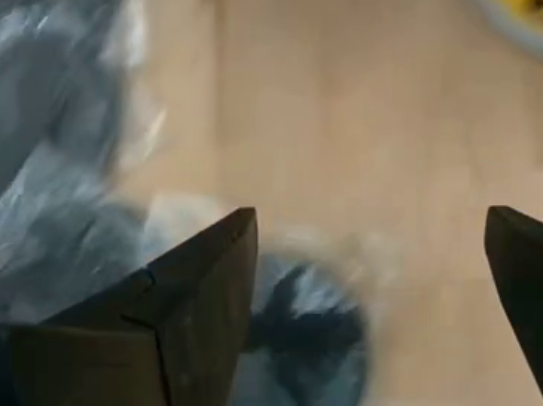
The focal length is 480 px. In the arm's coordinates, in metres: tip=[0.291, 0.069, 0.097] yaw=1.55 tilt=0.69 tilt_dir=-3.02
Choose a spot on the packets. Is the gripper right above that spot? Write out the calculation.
Packets: pixel (15, 118)
Going straight down, the gripper lands at: (376, 263)
Gap right in the picture: about -0.161 m
Gap up in the picture: about 0.064 m
Picture right, in the arm's axes = (cos(yaw), sin(yaw)) = (cos(1.55), sin(1.55)) = (0.021, 1.000)
Picture up, in the arm's axes = (-sin(yaw), cos(yaw)) = (-1.000, 0.021)
Move = gap right * picture right + gap up * picture up = -0.161 * (0.021, 1.000) + 0.064 * (-1.000, 0.021) = (-0.067, -0.160) m
Target = tip + move = (0.291, 0.069) + (-0.067, -0.160) = (0.224, -0.091) m
Distance to move = sqrt((-0.067)^2 + (-0.160)^2) = 0.173 m
Lined up (within 0.02 m)? 0.173 >= 0.02, so no
